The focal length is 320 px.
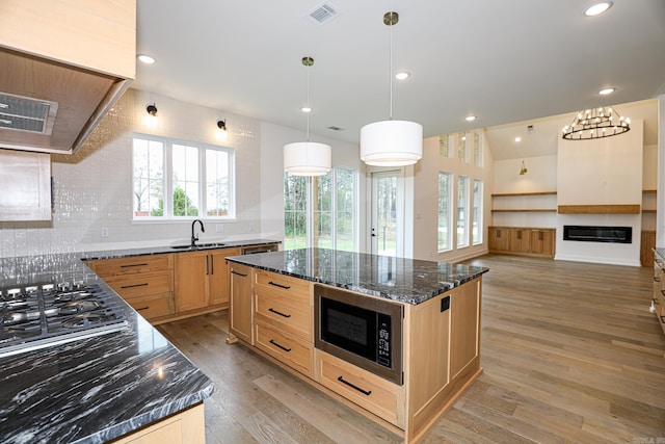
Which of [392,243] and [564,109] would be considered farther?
[392,243]

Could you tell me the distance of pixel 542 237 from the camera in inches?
360

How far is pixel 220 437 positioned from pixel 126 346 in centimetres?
125

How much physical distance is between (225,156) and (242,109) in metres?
0.76

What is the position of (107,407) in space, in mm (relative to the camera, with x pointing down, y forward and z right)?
(409, 708, -498)

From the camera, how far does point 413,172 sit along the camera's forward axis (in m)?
6.61

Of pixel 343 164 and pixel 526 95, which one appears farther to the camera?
pixel 343 164

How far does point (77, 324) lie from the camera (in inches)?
45.0

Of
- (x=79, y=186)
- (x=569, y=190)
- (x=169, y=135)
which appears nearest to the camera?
(x=79, y=186)

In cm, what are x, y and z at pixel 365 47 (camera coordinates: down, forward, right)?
(-156, 286, 29)

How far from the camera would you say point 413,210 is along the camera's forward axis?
6621 millimetres

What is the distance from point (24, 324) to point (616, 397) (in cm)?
345

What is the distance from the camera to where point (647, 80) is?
359 cm

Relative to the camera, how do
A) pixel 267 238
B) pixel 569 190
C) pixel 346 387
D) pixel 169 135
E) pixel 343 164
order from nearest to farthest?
pixel 346 387
pixel 169 135
pixel 267 238
pixel 343 164
pixel 569 190

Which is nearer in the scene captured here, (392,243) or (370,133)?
(370,133)

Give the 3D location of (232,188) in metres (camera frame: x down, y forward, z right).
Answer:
(-0.51, 4.93, -1.54)

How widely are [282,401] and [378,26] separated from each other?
2.92 m

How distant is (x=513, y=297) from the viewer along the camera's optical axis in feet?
16.1

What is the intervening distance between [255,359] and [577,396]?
8.29 feet

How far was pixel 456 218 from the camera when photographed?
8.23 meters

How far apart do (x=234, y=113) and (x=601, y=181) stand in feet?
28.7

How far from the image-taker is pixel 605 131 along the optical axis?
7.64 meters

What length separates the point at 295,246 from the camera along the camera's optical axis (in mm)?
5852
